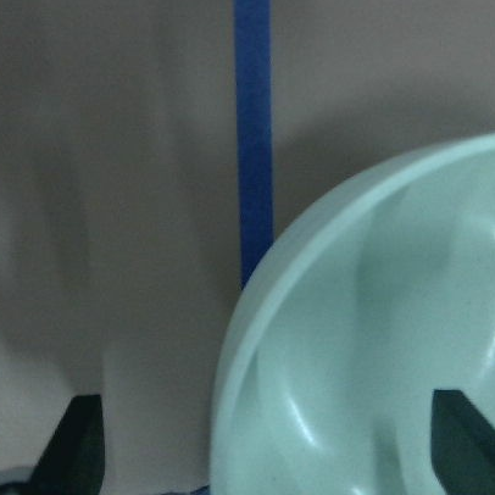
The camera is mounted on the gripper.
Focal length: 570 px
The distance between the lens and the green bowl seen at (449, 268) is 6.7 inches.
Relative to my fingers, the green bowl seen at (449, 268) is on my right.
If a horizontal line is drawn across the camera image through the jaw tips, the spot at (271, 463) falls below it.
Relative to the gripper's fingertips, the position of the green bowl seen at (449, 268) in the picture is higher.
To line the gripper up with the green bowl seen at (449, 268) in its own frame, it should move 2.2 inches right and 1.4 inches up.
